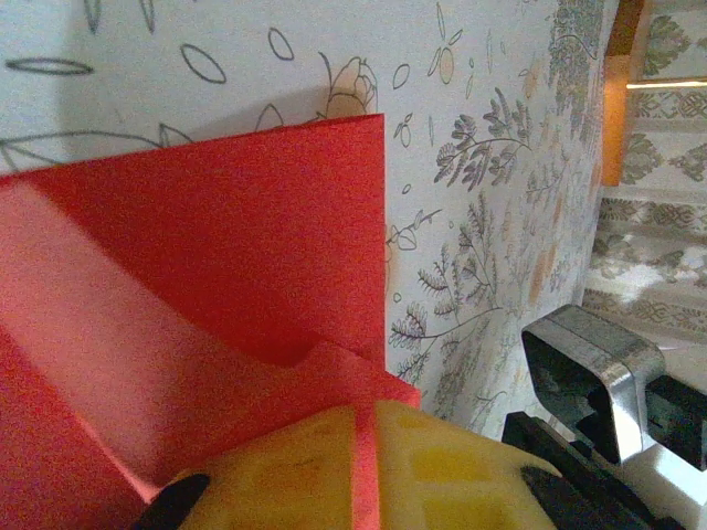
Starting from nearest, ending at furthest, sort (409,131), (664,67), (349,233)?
1. (349,233)
2. (409,131)
3. (664,67)

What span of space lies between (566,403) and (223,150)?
0.506 ft

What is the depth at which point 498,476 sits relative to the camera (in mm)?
62

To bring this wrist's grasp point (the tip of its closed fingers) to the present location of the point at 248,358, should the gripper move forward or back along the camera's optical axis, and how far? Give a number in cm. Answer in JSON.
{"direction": "back", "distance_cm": 2.2}

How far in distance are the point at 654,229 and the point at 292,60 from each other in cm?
67.5

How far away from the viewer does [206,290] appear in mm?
62

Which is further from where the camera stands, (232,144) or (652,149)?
(652,149)

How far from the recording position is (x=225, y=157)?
0.061 meters

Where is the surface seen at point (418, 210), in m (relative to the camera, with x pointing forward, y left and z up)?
(0.121, -0.017, 0.016)

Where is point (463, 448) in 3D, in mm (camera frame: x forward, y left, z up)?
(70, -17, -30)

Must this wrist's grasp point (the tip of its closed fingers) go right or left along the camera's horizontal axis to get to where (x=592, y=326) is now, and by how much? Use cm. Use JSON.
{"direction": "right", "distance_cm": 7.9}

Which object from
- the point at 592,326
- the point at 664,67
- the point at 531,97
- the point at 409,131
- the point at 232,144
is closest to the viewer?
the point at 232,144

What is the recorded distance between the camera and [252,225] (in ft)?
0.216

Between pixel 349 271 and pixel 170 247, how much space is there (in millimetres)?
38

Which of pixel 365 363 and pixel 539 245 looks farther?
pixel 539 245

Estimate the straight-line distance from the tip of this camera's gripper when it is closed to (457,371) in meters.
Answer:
0.098

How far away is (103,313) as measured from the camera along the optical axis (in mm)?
51

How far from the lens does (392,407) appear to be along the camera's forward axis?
0.086m

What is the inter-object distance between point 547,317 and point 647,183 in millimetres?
557

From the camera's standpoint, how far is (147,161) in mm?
53

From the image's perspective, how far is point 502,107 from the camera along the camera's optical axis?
0.163m

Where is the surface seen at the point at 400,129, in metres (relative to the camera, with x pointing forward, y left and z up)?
(0.105, -0.011, 0.033)

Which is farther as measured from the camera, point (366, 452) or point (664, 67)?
point (664, 67)

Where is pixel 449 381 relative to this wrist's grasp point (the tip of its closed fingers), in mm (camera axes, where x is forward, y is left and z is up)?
(81, -35, -13)

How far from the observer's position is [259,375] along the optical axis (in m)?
0.074

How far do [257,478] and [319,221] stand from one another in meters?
0.042

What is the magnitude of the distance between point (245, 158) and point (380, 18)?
50 millimetres
